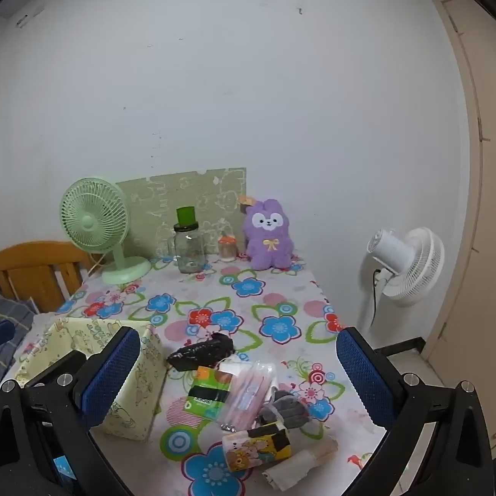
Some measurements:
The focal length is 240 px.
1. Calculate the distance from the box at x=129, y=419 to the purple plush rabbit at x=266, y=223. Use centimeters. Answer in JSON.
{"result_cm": 59.8}
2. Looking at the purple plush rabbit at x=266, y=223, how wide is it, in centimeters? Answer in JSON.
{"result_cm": 12.2}
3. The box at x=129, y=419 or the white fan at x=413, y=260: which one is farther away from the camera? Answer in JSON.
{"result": "white fan"}
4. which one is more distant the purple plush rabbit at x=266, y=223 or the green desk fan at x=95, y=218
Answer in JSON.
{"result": "purple plush rabbit"}
